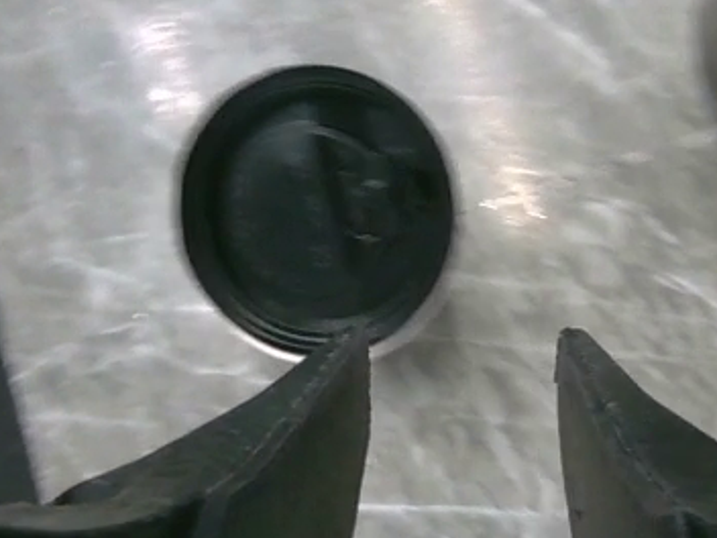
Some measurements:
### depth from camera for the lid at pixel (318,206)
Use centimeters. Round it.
27

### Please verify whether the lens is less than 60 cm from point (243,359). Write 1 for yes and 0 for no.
1

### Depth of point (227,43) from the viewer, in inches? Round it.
16

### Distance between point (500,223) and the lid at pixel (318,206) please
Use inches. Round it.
5

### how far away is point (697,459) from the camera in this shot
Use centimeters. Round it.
8

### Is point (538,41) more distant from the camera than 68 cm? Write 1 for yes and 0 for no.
0

